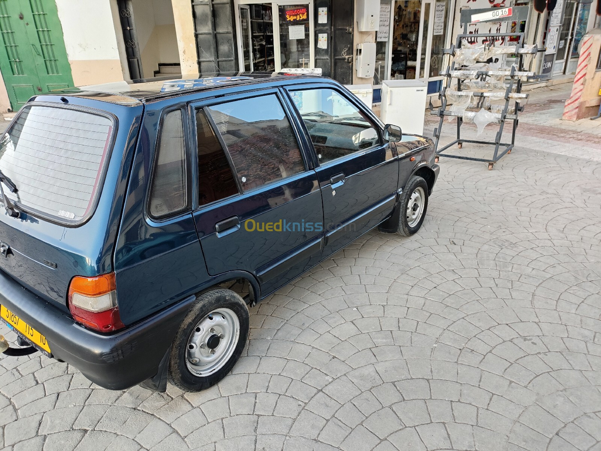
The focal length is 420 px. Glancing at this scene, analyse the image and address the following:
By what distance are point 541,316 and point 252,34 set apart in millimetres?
8973

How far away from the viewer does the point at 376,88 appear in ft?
34.3

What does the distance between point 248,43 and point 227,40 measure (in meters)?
0.76

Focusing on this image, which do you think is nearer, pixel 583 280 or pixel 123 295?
pixel 123 295

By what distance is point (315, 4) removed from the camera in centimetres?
922

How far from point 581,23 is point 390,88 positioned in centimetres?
1322

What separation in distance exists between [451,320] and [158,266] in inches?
90.3

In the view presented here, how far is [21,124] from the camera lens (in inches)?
106

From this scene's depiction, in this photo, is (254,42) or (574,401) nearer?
(574,401)

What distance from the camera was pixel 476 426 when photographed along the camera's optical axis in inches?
94.8

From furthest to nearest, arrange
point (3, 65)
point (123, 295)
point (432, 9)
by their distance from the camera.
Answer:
1. point (432, 9)
2. point (3, 65)
3. point (123, 295)

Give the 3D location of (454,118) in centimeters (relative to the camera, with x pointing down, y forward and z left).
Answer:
(-280, 1100, -405)

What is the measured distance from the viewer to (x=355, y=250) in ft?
14.6

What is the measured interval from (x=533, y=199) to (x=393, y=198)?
2.67 m

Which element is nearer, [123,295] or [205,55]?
[123,295]

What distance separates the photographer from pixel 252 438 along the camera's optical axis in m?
2.37

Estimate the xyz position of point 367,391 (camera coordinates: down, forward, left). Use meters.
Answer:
(1.05, 2.66, -0.42)

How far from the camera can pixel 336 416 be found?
8.17ft

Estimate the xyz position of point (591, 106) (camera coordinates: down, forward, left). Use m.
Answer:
(-2.83, 10.01, -6.95)

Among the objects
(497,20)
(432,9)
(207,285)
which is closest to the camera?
(207,285)

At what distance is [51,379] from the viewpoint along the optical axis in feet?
9.18

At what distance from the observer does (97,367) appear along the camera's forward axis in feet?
6.98

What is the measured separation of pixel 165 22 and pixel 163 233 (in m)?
13.1
